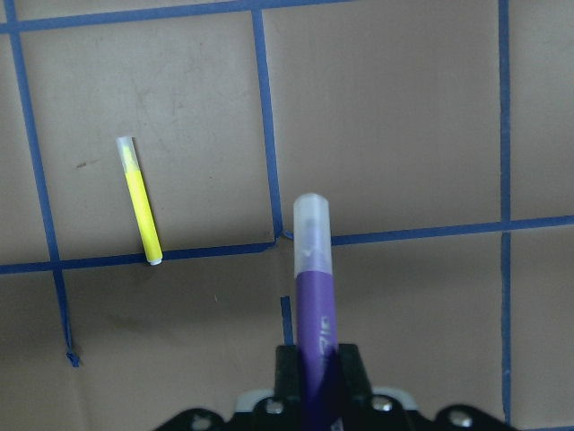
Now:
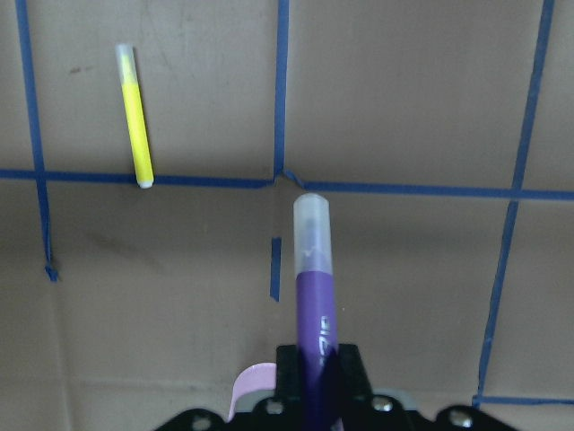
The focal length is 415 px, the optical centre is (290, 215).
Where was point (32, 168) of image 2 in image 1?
[48, 259]
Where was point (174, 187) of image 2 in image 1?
[182, 260]
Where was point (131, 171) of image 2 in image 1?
[140, 251]
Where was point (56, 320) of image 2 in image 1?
[79, 404]
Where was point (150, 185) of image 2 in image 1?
[159, 261]
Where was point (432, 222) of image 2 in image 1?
[432, 262]
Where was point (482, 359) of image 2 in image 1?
[505, 392]
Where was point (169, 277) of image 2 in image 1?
[186, 347]
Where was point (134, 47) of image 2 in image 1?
[134, 137]
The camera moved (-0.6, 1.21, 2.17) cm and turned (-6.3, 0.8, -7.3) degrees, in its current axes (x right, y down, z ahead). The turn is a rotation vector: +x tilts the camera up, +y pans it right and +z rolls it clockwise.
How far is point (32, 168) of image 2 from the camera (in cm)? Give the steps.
Match in image 1: (48, 259)
Lens distortion: small
Corrected for the turn = (48, 259) rotated by (6.3, -0.8, 7.3) degrees = (40, 182)
Disparity in y = 182 − 168 = 14 px
Pixels from centre = 182 − 215 = -33 px
Depth = (focal length × move down − pixels from centre × move ahead) ÷ disparity = (415 × 1.21 − (-33) × 2.17) ÷ 14 = (502.15 − (-71.61)) ÷ 14 = 573.76 ÷ 14 = 41.0 cm
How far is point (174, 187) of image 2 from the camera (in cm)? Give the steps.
Match in image 1: (182, 260)
Lens distortion: small
Corrected for the turn = (182, 260) rotated by (6.3, -0.8, 7.3) degrees = (174, 200)
Disparity in y = 200 − 187 = 13 px
Pixels from centre = 200 − 215 = -15 px
Depth = (focal length × move down − pixels from centre × move ahead) ÷ disparity = (415 × 1.21 − (-15) × 2.17) ÷ 13 = (502.15 − (-32.55)) ÷ 13 = 534.7 ÷ 13 = 41.1 cm
